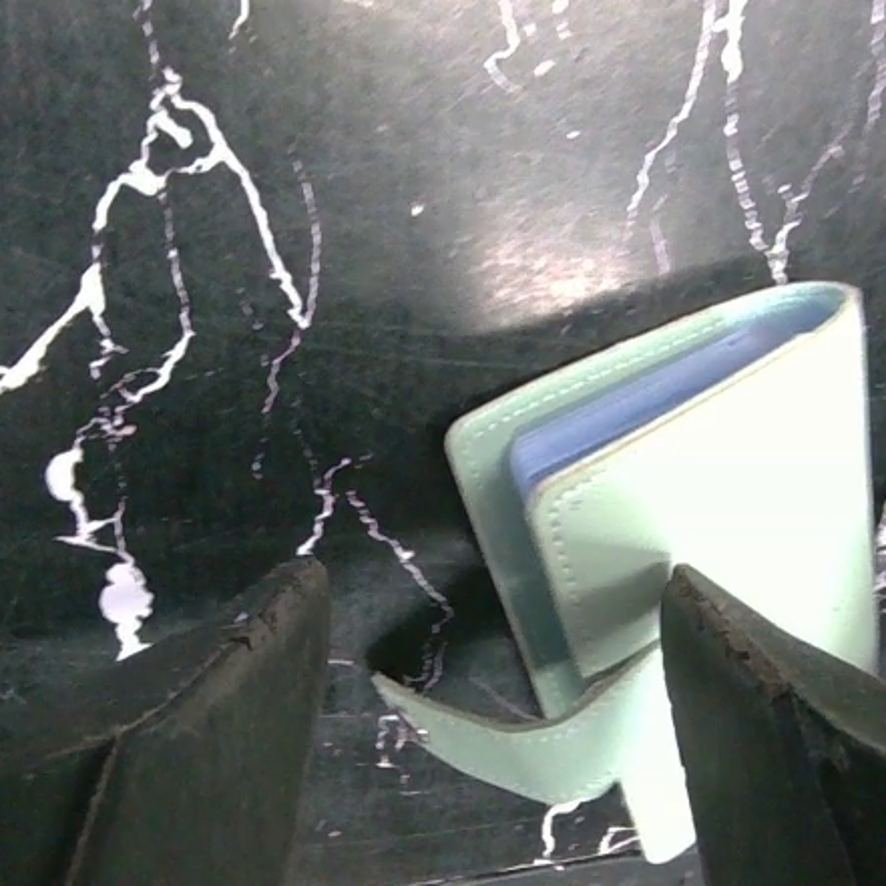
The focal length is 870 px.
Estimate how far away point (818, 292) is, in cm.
16.0
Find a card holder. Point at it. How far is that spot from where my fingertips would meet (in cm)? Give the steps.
Where the fingertips would meet: at (490, 576), depth: about 14.9 cm
Card holder: at (678, 455), depth: about 14.2 cm
Forward = object depth - fingertip depth = 14.2 - 14.9 = -0.7 cm
Right of the fingertips: about 3.1 cm
Down from the fingertips: about -2.1 cm
Straight-line distance = sqrt(forward^2 + right^2 + down^2) = sqrt((-0.7)^2 + 3.1^2 + (-2.1)^2) = 3.8 cm
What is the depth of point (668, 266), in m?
0.158
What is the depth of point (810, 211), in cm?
16.1
